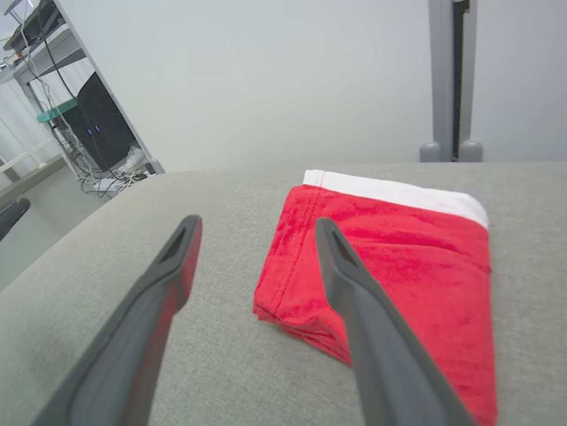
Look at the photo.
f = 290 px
what is distance of pixel (325,48) to the camera
In millimetres, please. 585
Measure pixel (14,110) to the shelf rack @ (98,125), straight line. In millimetres, please. 1012
What's the camera's distance to the shelf rack @ (98,125)? In millimetres, please. 1614
